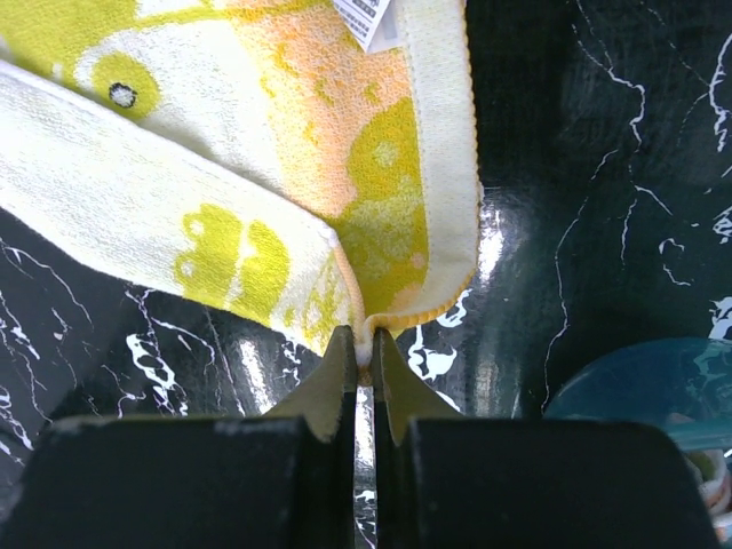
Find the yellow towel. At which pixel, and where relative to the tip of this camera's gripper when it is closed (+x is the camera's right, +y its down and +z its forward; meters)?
[287, 150], offset (-0.030, -0.069, 0.023)

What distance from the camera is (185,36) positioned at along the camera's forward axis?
0.517 feet

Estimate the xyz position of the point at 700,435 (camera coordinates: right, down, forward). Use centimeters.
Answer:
(8.3, 3.9, 11.1)

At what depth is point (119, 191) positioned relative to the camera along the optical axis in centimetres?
18.9

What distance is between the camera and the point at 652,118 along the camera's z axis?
0.475 ft

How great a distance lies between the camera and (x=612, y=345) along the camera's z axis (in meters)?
0.19

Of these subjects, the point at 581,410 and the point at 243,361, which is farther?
the point at 243,361

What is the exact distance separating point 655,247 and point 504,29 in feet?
0.32

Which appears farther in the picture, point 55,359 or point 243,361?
point 55,359

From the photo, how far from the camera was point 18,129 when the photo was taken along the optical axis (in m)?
0.18

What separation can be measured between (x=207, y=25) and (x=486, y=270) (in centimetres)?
13.9

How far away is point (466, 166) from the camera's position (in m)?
0.16

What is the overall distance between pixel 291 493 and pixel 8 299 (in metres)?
0.31

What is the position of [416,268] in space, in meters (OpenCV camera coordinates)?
(0.018, -0.004, 0.178)

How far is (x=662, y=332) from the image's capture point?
184 mm

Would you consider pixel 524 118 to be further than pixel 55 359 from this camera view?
No

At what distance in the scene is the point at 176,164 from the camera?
0.18m

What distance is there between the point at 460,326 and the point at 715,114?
0.392 feet
